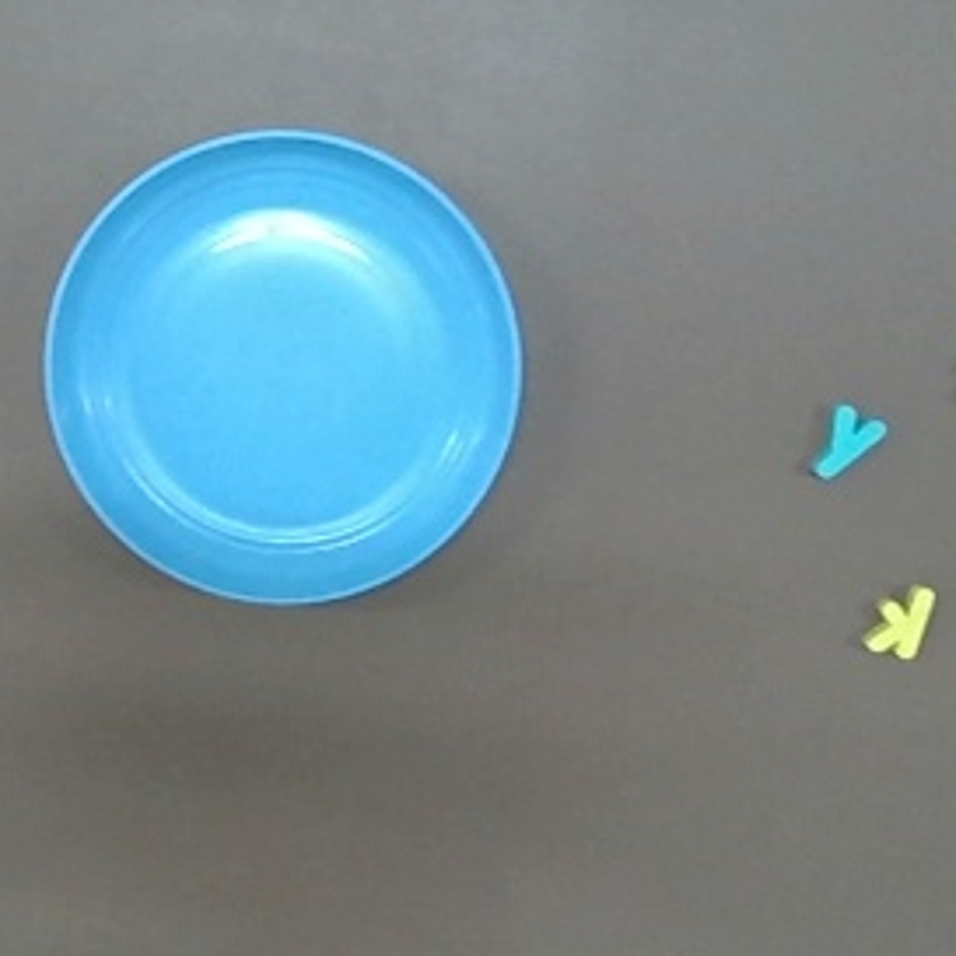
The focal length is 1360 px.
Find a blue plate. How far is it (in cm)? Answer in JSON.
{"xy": [288, 365], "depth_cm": 57.9}
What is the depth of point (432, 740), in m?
0.62
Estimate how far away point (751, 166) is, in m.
0.57
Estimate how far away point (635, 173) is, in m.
0.57
